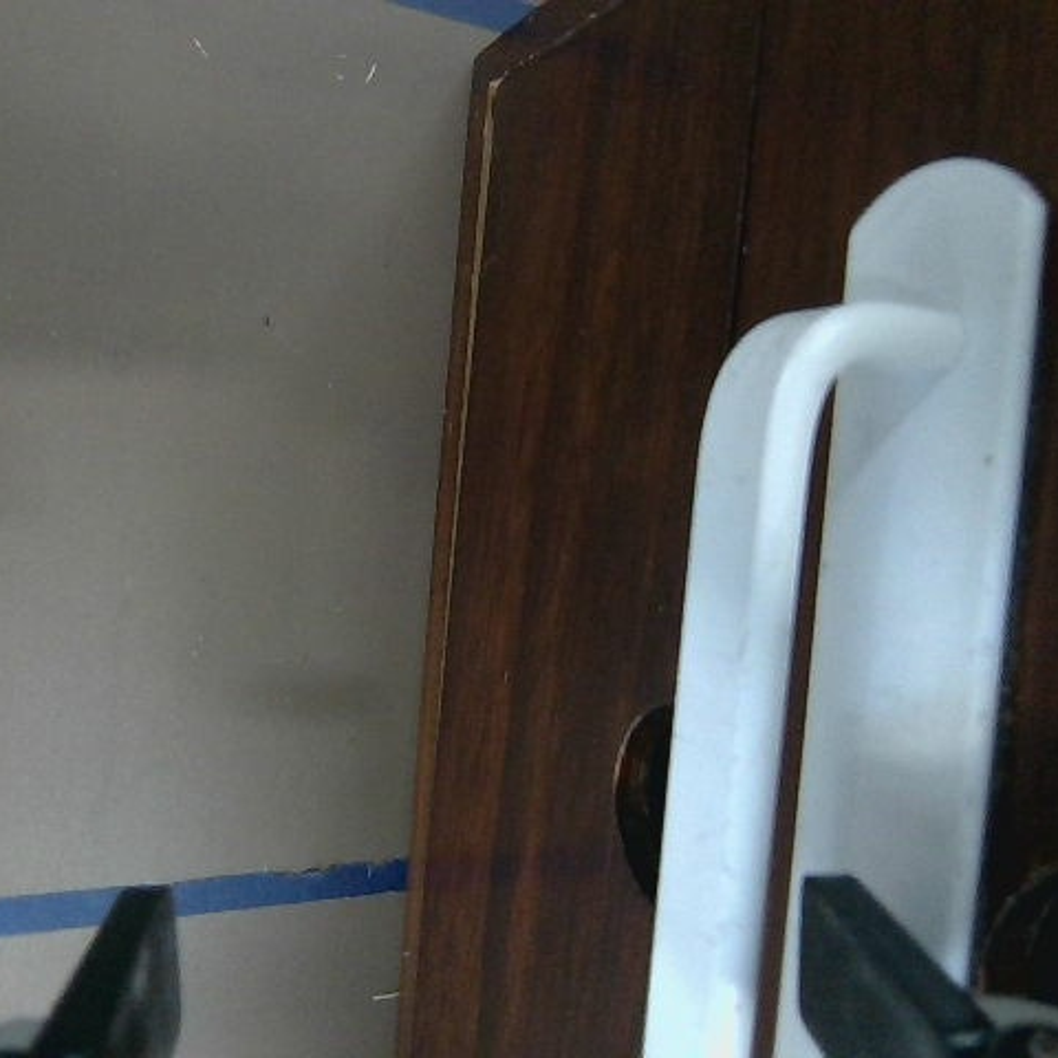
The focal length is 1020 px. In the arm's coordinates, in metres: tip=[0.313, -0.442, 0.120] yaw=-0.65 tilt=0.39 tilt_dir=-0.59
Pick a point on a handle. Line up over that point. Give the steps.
Handle: pixel (752, 660)
Going straight down, the gripper lands at: (272, 717)
Gap right in the image ≈ 0.017 m
Gap up in the image ≈ 0.044 m
Image right, in the arm's axes = (cos(yaw), sin(yaw)) = (cos(-0.65), sin(-0.65)) = (0.796, -0.605)
Image up, in the arm's axes = (-sin(yaw), cos(yaw)) = (0.605, 0.796)
Move = gap right × image right + gap up × image up = 0.017 × (0.796, -0.605) + 0.044 × (0.605, 0.796) = (0.040, 0.025) m
Target = tip + move = (0.313, -0.442) + (0.040, 0.025) = (0.353, -0.417) m
Length of the move = √(0.040² + 0.025²) = 0.047 m
Lined up before moving (within 0.02 m)? 0.047 ≥ 0.02, so no
